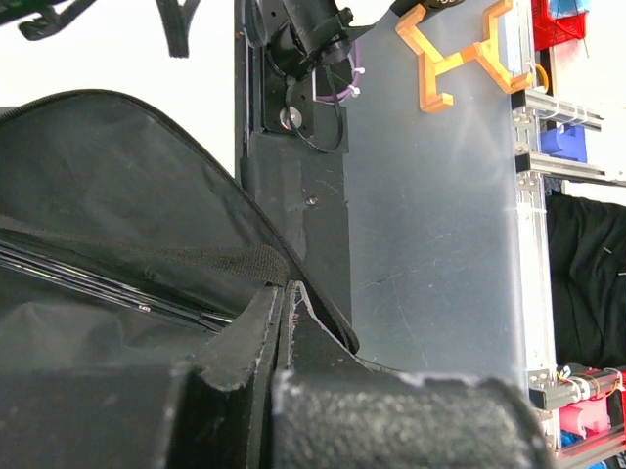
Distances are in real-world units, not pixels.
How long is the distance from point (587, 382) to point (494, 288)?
0.290 meters

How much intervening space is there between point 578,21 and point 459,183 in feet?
6.577

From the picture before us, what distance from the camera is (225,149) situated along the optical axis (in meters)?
0.489

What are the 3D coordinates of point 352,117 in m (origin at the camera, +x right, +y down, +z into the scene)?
(0.054, -0.161, 0.588)

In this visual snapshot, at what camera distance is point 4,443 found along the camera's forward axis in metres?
0.030

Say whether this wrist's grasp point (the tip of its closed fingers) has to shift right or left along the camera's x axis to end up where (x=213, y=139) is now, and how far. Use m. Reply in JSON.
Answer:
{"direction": "left", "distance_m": 0.104}

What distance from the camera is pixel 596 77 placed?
2.065 m

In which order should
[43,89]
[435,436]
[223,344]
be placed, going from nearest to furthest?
[435,436], [223,344], [43,89]

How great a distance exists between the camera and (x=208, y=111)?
0.483m

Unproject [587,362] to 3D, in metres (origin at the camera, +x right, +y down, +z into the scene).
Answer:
(0.624, 0.293, 0.969)

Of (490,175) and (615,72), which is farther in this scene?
(615,72)

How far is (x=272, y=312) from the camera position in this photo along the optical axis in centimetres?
11.0

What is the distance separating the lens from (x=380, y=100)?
0.616 meters

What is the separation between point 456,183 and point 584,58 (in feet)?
6.446

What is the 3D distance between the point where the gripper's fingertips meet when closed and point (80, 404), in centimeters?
11.8

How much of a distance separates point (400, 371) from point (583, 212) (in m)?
0.704

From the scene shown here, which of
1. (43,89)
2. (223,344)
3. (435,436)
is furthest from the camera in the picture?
(43,89)

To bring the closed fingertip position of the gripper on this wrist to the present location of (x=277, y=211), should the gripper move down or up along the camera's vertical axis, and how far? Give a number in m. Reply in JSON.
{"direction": "up", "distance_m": 0.047}

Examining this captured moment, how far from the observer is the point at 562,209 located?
1.012 m

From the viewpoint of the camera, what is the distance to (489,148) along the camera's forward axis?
2.421 feet

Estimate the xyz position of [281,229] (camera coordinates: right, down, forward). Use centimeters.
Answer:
(-3.9, -0.7, 51.6)

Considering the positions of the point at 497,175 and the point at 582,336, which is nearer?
the point at 497,175

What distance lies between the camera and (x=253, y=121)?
0.509 metres

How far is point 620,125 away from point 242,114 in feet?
2.678

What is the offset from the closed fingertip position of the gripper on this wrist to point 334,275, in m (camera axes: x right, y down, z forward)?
(0.036, 0.034, 0.399)

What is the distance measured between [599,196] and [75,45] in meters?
1.135

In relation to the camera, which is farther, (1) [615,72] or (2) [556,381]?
(1) [615,72]
